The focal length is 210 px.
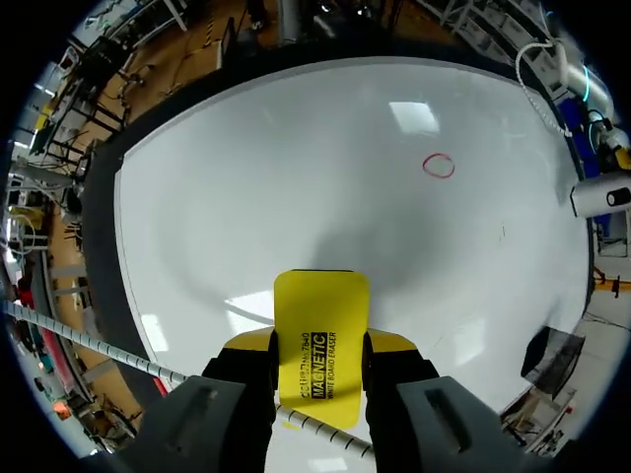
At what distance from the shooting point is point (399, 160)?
16.9 cm

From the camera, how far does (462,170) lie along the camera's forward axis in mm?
168

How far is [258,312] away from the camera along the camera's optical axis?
168mm

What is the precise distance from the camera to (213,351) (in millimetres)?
167

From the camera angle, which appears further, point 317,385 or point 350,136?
point 350,136

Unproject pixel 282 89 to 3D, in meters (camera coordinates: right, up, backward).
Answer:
(-0.040, 0.160, -0.173)

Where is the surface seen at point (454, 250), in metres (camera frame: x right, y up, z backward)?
(0.126, -0.009, -0.167)

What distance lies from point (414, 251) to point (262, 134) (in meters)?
0.17

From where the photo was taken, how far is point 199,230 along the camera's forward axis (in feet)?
0.56

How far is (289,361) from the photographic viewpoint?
3.58 inches

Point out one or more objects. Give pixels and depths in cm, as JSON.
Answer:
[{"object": "yellow eraser", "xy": [319, 334], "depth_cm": 9.3}]

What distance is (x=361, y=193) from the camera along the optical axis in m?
0.17

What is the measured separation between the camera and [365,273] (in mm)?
168

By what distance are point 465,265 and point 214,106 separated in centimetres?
31.3

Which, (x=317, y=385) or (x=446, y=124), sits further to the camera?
(x=446, y=124)

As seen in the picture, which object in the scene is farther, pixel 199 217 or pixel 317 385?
pixel 199 217

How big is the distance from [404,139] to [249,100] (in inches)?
6.43

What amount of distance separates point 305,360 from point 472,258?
0.18m
